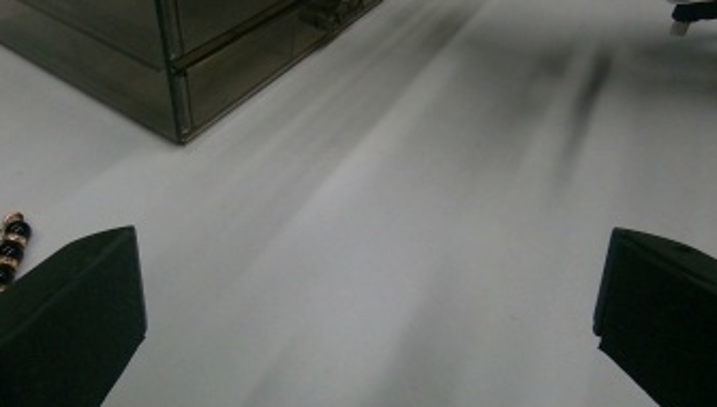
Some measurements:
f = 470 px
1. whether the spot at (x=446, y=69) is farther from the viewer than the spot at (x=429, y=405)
Yes.
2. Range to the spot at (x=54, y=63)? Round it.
8 in.
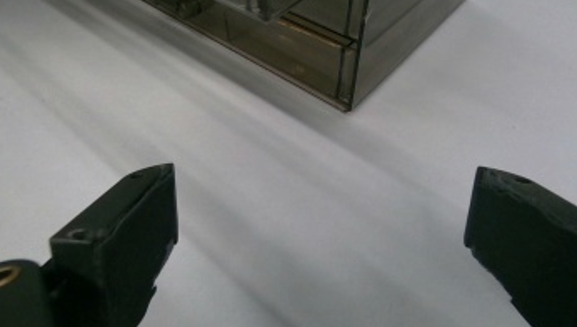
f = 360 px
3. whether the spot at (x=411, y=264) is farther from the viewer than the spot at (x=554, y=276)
Yes.
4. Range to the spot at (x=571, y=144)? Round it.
6 in.
